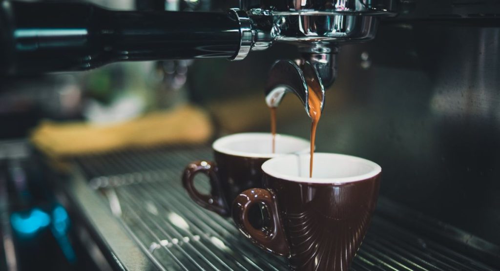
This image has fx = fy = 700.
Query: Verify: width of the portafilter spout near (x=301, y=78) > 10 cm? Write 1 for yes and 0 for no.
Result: 0
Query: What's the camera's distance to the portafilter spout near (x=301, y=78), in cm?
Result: About 39.0 cm.
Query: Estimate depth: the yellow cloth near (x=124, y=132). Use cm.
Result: About 67.7 cm.
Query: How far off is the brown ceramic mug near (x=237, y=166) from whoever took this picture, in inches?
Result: About 17.0 in.
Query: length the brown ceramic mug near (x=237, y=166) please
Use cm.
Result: About 8.0 cm.
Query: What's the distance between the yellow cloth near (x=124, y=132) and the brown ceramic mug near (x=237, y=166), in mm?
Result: About 271 mm.
